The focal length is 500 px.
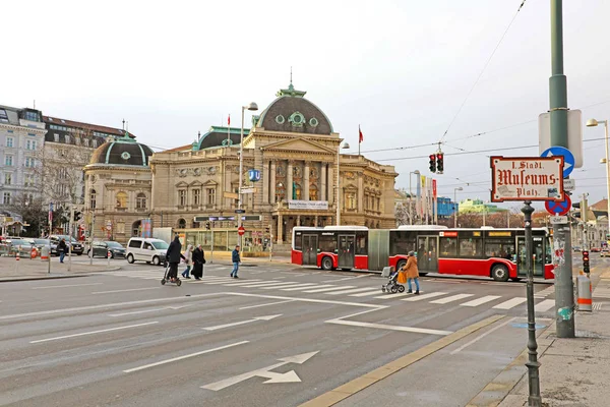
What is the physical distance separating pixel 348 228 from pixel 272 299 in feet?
55.8

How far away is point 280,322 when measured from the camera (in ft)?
38.6

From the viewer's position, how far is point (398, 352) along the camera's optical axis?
28.9 ft

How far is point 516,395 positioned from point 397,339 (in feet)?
14.0

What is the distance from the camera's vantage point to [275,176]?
7750 cm

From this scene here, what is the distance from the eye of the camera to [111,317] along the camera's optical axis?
11977 mm

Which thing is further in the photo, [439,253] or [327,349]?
[439,253]

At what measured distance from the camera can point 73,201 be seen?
2596 inches

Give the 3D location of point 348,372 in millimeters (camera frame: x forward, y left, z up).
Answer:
(7332, -636, -2492)

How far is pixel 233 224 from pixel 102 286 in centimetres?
5511

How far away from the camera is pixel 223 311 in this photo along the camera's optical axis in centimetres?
1325

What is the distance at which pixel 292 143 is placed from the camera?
77750mm

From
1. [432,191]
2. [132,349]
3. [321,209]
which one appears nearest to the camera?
[132,349]

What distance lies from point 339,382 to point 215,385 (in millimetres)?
1681

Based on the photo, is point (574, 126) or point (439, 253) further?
point (439, 253)

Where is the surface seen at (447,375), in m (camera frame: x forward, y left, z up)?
(7.10, -2.04, -2.46)

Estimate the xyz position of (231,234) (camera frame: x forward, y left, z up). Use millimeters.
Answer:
(47188, 6985, -2938)

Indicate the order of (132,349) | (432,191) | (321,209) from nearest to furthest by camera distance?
(132,349), (432,191), (321,209)

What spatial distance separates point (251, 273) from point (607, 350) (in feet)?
78.0

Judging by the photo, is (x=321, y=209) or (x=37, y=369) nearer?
(x=37, y=369)

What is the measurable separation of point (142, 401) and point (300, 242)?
2952 cm

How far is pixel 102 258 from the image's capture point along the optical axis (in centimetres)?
4288

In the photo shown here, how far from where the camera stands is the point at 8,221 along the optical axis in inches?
1688
